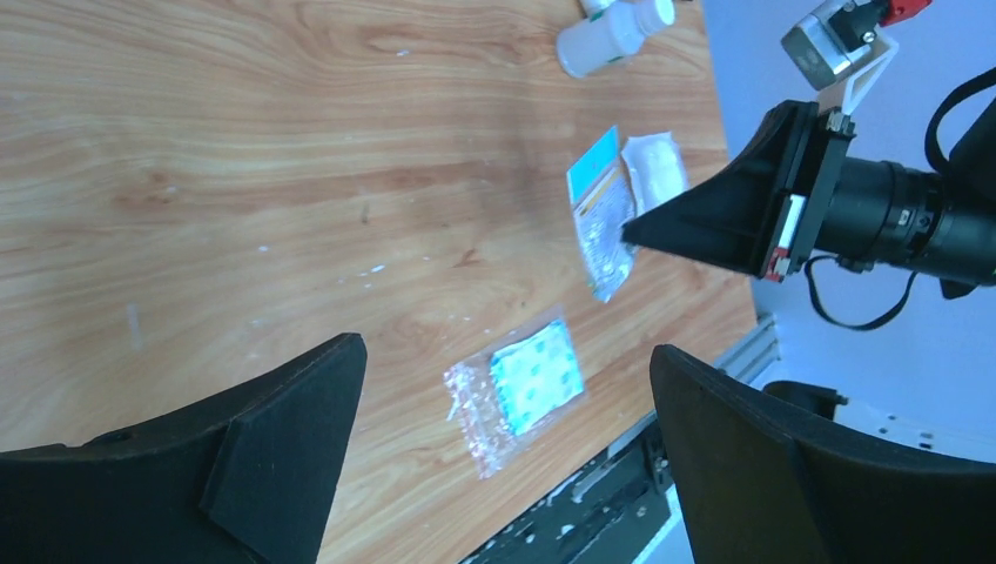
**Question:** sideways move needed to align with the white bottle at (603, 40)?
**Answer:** The lateral offset of the white bottle at (603, 40) from the gripper fingertips is 7.6 centimeters to the right.

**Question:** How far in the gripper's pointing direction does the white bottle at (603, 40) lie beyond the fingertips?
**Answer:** Only counting the approach direction, the white bottle at (603, 40) is forward of the fingertip plane by 35.9 centimeters.

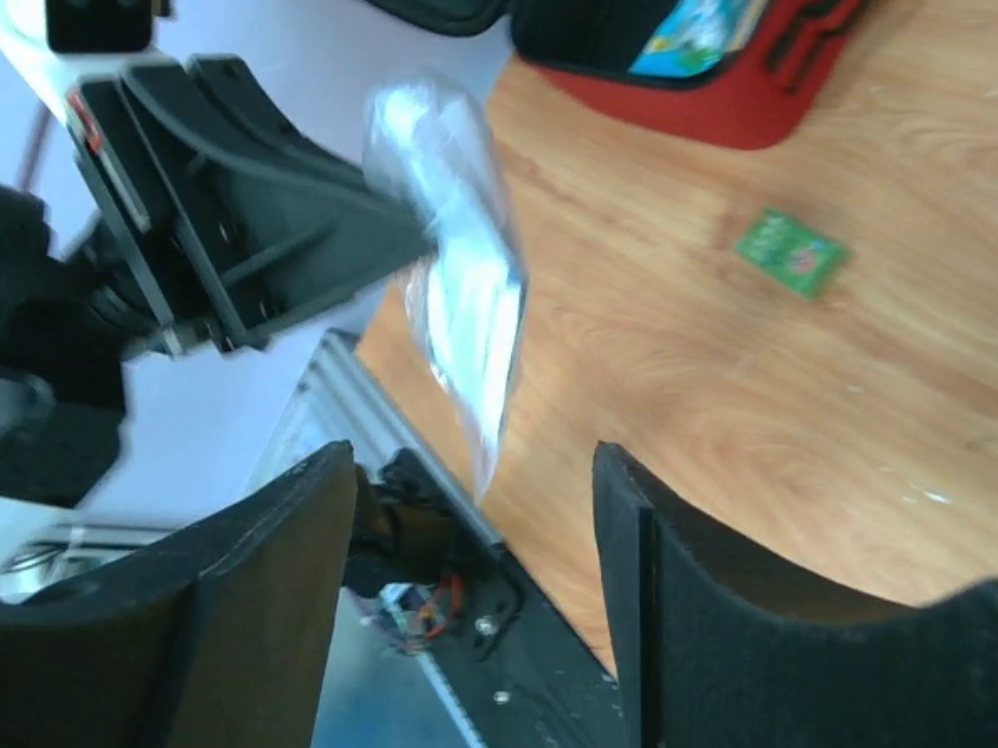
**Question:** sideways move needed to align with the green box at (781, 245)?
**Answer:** The lateral offset of the green box from the gripper fingertips is 17.2 centimeters to the right.

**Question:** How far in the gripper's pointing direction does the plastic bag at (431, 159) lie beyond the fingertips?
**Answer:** Only counting the approach direction, the plastic bag at (431, 159) is forward of the fingertip plane by 9.1 centimeters.

